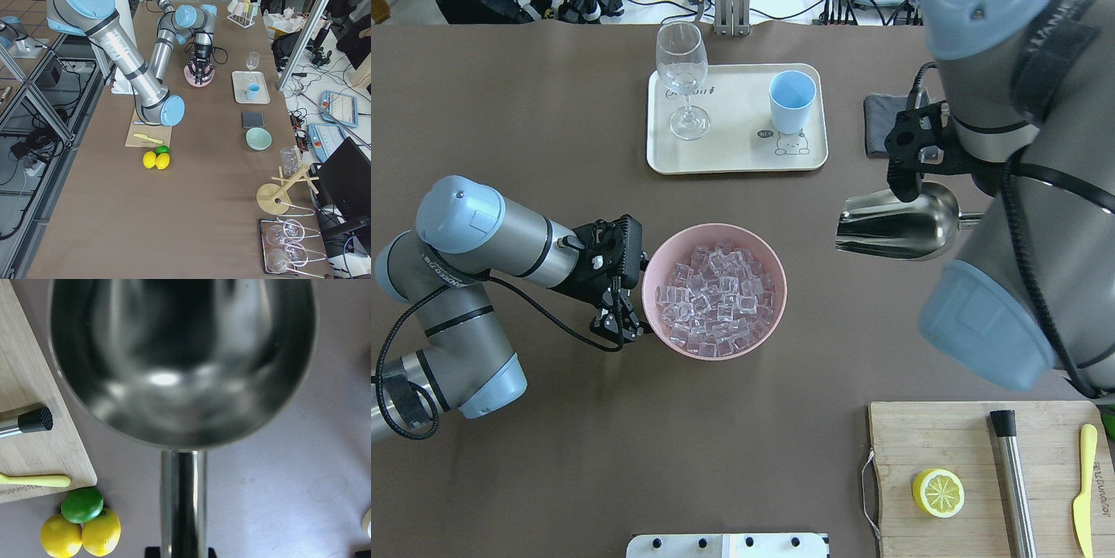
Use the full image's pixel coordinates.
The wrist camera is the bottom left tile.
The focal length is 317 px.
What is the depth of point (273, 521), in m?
0.589
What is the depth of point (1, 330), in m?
0.365
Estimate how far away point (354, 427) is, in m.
0.480
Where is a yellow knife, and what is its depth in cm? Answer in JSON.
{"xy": [10, 482], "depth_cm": 47.7}
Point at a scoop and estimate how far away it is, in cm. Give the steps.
Location: (179, 330)
Edge pixels: (73, 393), (293, 393)
Size in pixels = 293 - 73 = 220 px
Real size ~ 10.0 cm
Distance from the camera = focal length * real size / size in pixels = 317 * 10.0 / 220 = 14.4 cm
